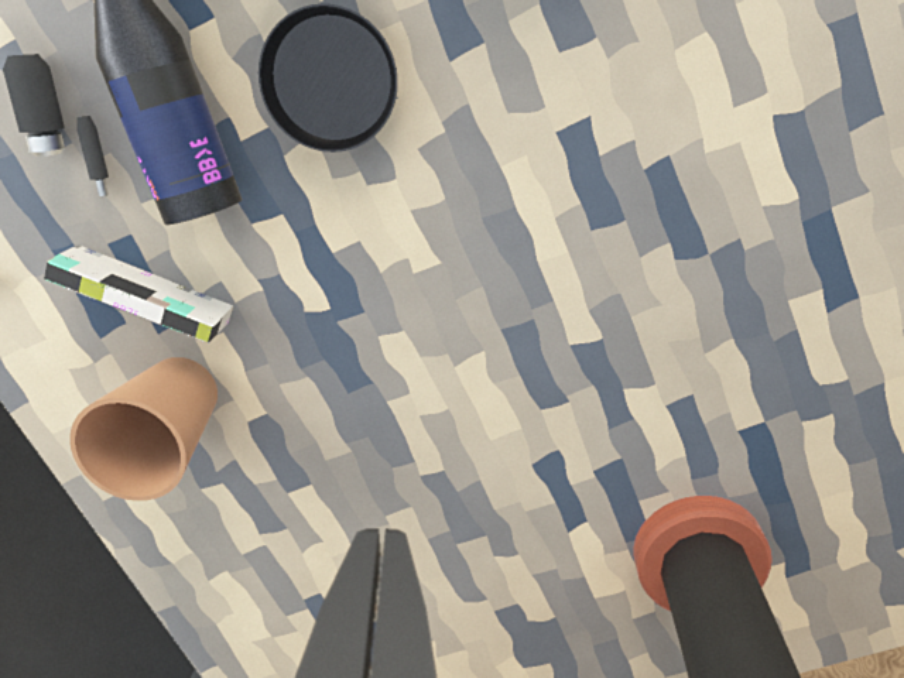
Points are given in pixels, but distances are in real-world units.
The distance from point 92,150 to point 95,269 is 70 mm.
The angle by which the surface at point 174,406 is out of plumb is 7°.
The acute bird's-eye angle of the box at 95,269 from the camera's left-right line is 22°.
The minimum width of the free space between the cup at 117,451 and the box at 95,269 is 31 mm.
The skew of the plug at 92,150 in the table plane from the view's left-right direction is 85°.
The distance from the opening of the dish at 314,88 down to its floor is 11 mm.
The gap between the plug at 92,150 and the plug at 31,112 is 7 mm.
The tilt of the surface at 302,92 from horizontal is 0°.
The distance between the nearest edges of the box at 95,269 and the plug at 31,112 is 58 mm.
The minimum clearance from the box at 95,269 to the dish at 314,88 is 118 mm.
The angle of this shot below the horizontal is 68°.
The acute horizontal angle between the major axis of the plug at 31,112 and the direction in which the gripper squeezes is 85°.
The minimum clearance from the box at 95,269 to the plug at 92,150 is 38 mm.
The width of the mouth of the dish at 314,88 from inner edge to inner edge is 76 mm.
